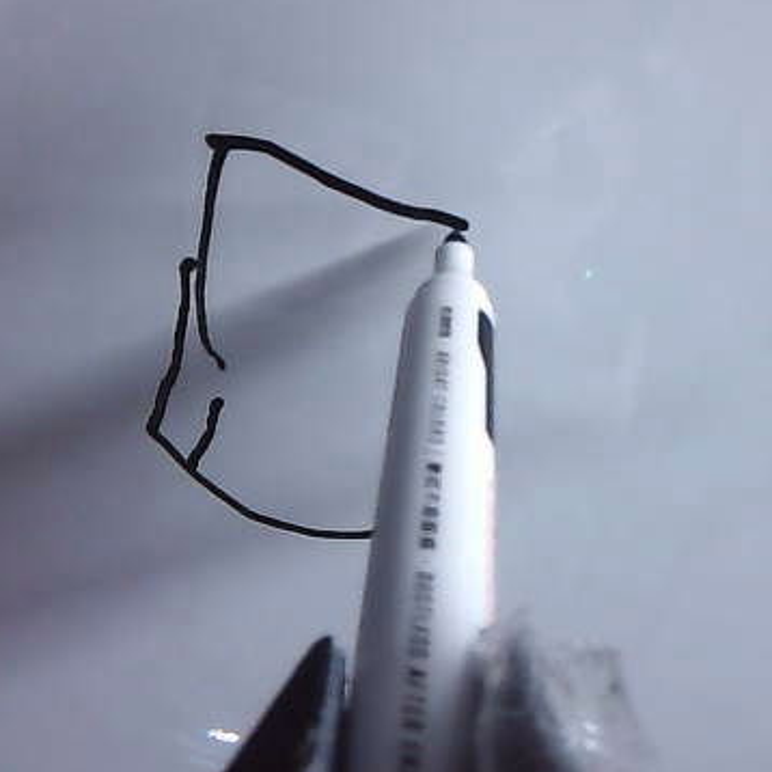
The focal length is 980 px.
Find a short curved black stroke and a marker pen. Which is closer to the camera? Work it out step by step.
Short curved black stroke: at (225, 141), depth ≈ 19.6 cm
Marker pen: at (430, 572), depth ≈ 11.1 cm
Comparison: 11.1 < 19.6
Closer: marker pen
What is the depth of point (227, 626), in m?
0.261
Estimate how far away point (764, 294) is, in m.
0.200
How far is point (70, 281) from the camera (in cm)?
21.5
